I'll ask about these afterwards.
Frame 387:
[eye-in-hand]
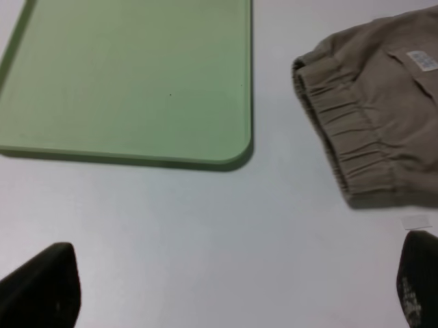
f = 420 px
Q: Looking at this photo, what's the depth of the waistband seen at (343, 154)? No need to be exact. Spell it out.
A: Sixteen inches.
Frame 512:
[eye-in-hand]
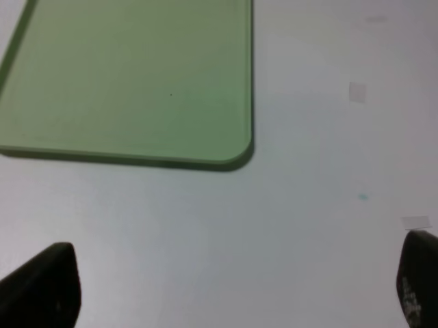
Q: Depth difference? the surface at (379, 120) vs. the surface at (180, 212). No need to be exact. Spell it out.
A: Three inches.
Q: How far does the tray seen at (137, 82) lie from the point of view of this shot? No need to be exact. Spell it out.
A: Eighteen inches.
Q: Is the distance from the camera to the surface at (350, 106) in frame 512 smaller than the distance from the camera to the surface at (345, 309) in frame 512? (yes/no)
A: No.
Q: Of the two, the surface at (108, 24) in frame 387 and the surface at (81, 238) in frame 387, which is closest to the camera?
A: The surface at (81, 238) in frame 387.
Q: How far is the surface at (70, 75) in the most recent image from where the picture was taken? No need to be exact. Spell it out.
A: Eighteen inches.
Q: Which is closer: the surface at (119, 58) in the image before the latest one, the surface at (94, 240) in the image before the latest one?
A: The surface at (94, 240) in the image before the latest one.
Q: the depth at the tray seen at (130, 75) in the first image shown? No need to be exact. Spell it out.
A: Eighteen inches.
